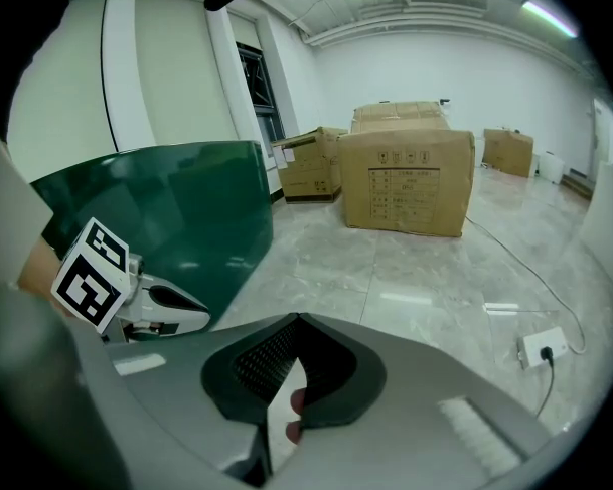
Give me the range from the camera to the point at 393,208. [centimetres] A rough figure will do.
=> about 60cm
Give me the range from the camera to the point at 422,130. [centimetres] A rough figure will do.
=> about 38cm
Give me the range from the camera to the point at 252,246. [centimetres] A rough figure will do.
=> about 62cm
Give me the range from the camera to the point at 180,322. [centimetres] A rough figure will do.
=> about 14cm
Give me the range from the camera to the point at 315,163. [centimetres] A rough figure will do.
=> about 97cm
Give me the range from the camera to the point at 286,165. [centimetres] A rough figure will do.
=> about 108cm
